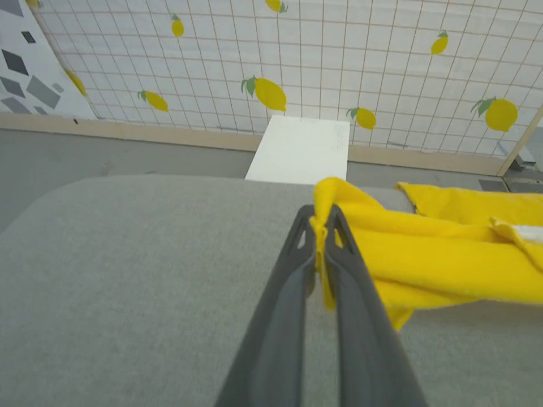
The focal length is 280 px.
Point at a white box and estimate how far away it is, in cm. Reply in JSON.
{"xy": [298, 150], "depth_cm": 66.8}
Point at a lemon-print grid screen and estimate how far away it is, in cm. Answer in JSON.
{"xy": [317, 68], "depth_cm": 65.4}
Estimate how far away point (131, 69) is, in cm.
70.9
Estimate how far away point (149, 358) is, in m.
0.172
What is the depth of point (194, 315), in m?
0.191
